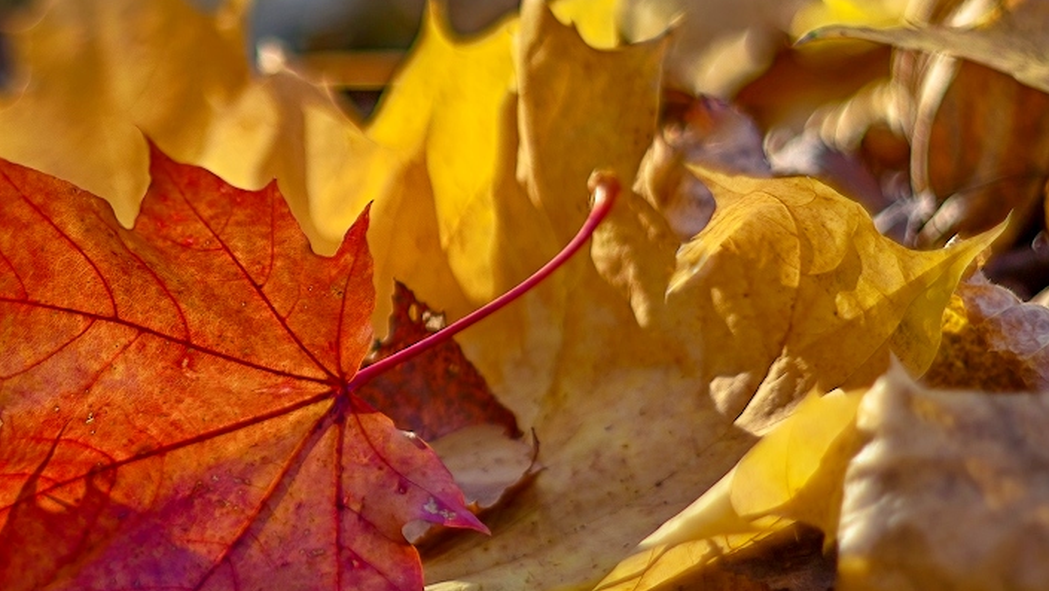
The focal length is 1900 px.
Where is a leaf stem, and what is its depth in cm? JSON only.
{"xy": [520, 291], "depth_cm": 26.1}
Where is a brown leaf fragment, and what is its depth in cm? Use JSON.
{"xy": [1018, 561], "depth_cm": 21.5}
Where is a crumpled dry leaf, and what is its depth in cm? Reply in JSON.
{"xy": [625, 310], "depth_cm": 28.3}
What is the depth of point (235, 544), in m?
0.26
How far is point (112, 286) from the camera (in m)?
0.26
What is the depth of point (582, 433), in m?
0.28
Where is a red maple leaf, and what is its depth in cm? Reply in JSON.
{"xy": [143, 460], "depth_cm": 25.9}
